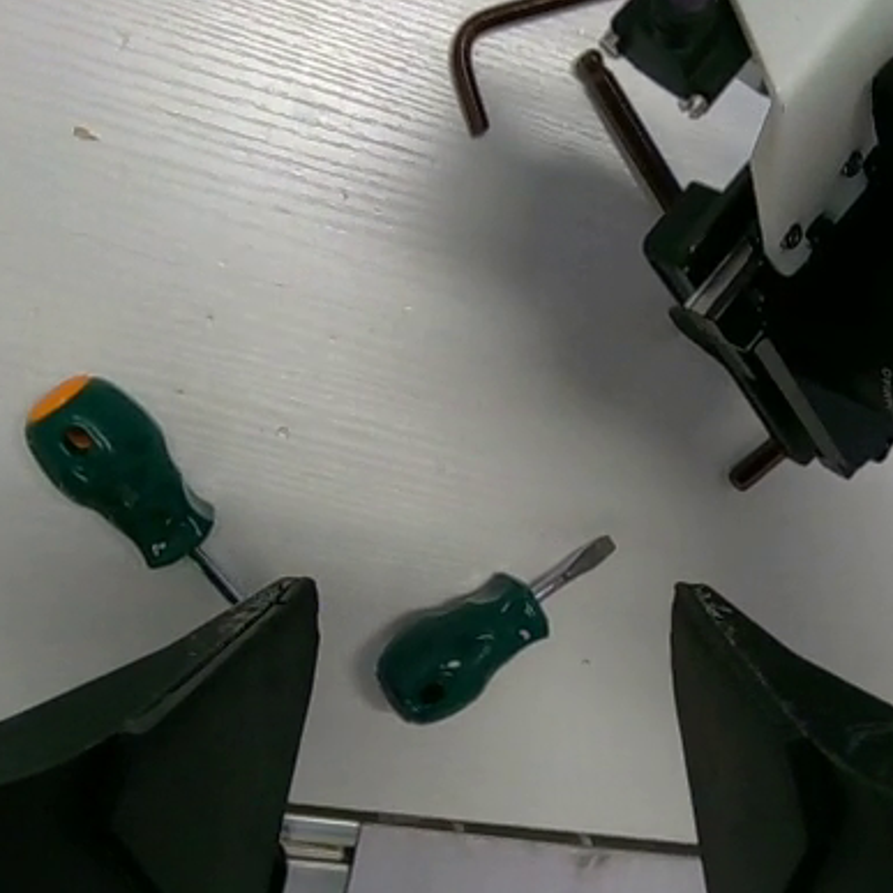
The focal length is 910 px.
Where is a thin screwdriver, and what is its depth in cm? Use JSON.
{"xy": [95, 444], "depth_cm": 25.8}
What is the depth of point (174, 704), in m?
0.092
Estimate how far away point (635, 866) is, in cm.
37.1
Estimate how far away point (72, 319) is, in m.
0.277
